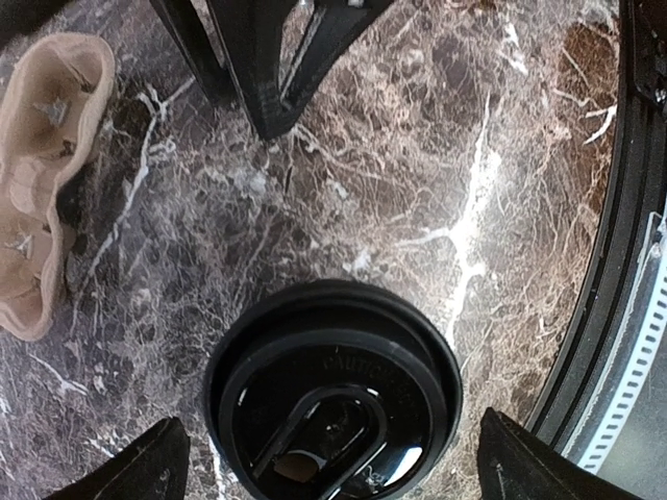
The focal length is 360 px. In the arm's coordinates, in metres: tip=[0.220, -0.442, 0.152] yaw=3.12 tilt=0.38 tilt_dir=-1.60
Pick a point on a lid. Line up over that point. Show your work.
Lid: at (331, 391)
Spot straight below the gripper: (332, 422)
Offset right in the image ≈ 0.000 m
Offset up in the image ≈ 0.013 m
Image right, in the arm's axes = (cos(yaw), sin(yaw)) = (cos(3.12), sin(3.12)) = (-1.000, 0.022)
Image up, in the arm's axes = (-sin(yaw), cos(yaw)) = (-0.022, -1.000)
Move = offset right · image right + offset up · image up = 0.000 · (-1.000, 0.022) + 0.013 · (-0.022, -1.000) = (0.000, -0.013) m
Goal = tip + move = (0.220, -0.442) + (0.000, -0.013) = (0.220, -0.455) m
Length of the move = √(0.000² + (-0.013)²) = 0.013 m
Already lined up (within 0.02 m)? 0.013 < 0.02, so yes
